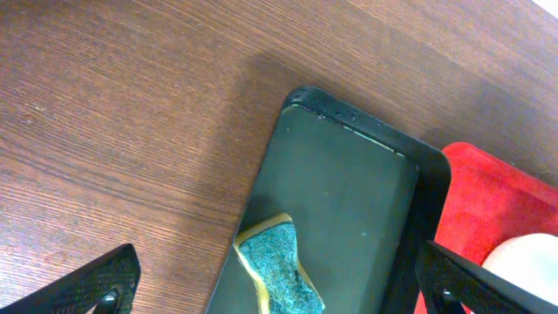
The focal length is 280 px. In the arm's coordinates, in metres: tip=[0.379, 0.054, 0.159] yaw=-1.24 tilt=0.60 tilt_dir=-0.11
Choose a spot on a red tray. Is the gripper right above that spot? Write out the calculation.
Red tray: pixel (500, 208)
Spot straight below the gripper: (226, 208)
Gap right in the picture ≈ 0.341 m
Gap up in the picture ≈ -0.007 m
Picture right, in the arm's axes = (cos(yaw), sin(yaw)) = (cos(-1.24), sin(-1.24)) = (0.325, -0.946)
Picture up, in the arm's axes = (-sin(yaw), cos(yaw)) = (0.946, 0.325)
Move = gap right * picture right + gap up * picture up = 0.341 * (0.325, -0.946) + (-0.007) * (0.946, 0.325) = (0.104, -0.325) m
Target = tip + move = (0.379, 0.054) + (0.104, -0.325) = (0.483, -0.271) m
Distance to move = sqrt(0.104^2 + (-0.325)^2) = 0.341 m
Lined up (within 0.02 m)? 0.341 >= 0.02, so no
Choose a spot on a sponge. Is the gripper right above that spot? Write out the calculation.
Sponge: pixel (264, 245)
Spot straight below the gripper: (226, 208)
Gap right in the picture ≈ 0.028 m
Gap up in the picture ≈ -0.027 m
Picture right, in the arm's axes = (cos(yaw), sin(yaw)) = (cos(-1.24), sin(-1.24)) = (0.325, -0.946)
Picture up, in the arm's axes = (-sin(yaw), cos(yaw)) = (0.946, 0.325)
Move = gap right * picture right + gap up * picture up = 0.028 * (0.325, -0.946) + (-0.027) * (0.946, 0.325) = (-0.016, -0.035) m
Target = tip + move = (0.379, 0.054) + (-0.016, -0.035) = (0.363, 0.019) m
Distance to move = sqrt((-0.016)^2 + (-0.035)^2) = 0.038 m
Lined up (within 0.02 m)? 0.038 >= 0.02, so no
